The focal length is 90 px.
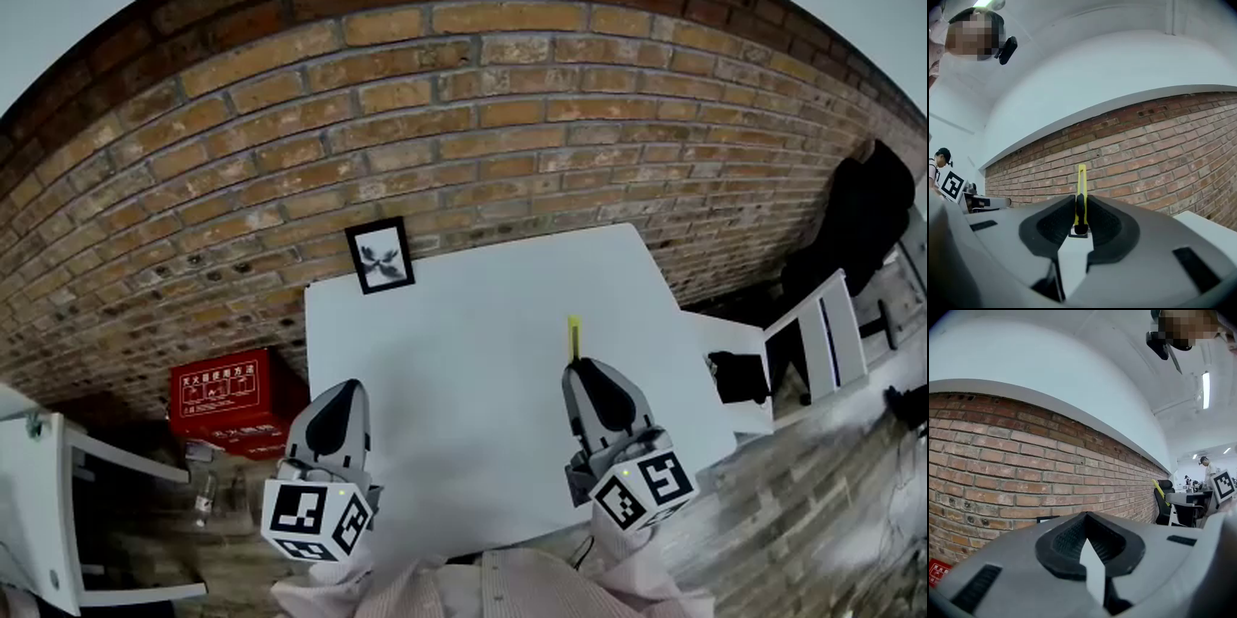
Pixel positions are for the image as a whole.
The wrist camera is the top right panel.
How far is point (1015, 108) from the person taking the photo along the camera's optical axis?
82.4 centimetres

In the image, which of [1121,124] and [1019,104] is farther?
[1019,104]

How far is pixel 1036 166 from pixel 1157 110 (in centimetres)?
96.9

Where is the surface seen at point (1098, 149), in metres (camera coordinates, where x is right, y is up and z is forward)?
(0.092, 0.027, 0.536)

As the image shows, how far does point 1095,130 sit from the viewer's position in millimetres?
573

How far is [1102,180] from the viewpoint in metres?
0.48

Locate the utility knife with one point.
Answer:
[1081, 183]

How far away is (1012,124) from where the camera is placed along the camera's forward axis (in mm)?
743

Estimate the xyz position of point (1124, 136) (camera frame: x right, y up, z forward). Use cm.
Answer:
(24.2, 10.4, 49.7)

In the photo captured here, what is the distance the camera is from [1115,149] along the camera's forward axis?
49.8 centimetres

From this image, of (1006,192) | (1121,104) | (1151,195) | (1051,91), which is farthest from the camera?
(1006,192)

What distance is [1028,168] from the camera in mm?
711

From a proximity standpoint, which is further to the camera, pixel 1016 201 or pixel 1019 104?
pixel 1019 104

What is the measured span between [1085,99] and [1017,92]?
3.920ft

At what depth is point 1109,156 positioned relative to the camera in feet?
1.64

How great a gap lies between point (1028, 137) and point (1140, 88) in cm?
80.4

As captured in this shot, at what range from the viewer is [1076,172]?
0.55 meters

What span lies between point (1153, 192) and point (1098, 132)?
0.46m
